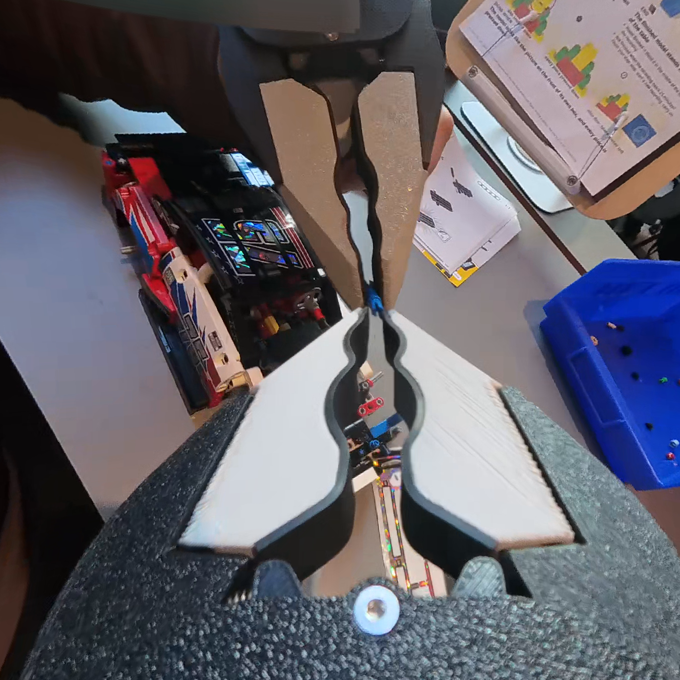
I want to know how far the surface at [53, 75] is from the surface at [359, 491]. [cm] 35.8 centimeters
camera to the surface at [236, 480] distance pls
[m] 0.075 meters
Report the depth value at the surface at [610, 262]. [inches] 14.3 inches
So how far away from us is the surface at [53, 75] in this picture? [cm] 30.3 centimeters
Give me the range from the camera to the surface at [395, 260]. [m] 0.165 meters
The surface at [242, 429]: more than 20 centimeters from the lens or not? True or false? false
